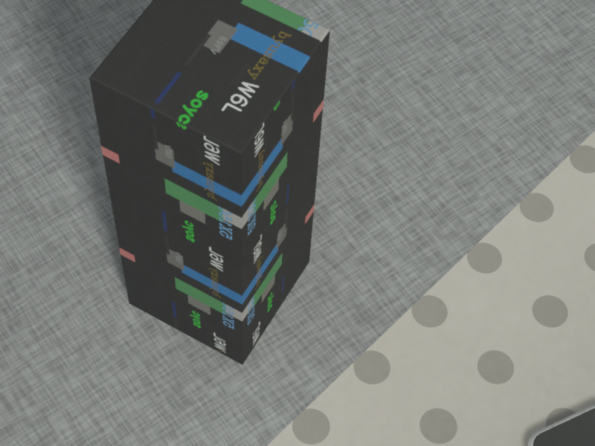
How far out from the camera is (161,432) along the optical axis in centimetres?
65.1

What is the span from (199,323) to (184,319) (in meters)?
0.010

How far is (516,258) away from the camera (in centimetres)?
70.8

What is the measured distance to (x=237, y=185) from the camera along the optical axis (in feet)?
1.698

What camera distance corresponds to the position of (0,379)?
662mm

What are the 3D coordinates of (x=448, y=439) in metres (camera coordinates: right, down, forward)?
(0.077, 0.111, 0.654)

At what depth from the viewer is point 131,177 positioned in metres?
0.563

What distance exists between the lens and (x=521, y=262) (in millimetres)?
707

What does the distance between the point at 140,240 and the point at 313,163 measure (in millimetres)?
91

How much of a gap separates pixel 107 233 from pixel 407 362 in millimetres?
179

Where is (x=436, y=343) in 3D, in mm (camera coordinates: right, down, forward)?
(74, 64, 681)

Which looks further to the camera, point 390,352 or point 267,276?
point 390,352

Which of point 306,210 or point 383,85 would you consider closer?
point 306,210

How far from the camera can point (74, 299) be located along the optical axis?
0.687 m

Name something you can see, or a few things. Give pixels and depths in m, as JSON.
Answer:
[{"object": "box", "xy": [213, 161], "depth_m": 0.512}]

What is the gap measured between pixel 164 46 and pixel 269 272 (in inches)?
5.94

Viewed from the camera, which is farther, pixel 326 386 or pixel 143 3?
pixel 143 3

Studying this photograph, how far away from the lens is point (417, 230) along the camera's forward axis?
71.6 cm
